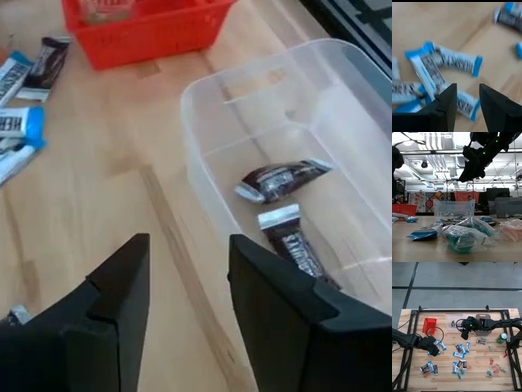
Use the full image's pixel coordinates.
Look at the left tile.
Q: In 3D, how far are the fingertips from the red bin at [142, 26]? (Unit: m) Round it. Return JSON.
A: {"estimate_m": 0.26}
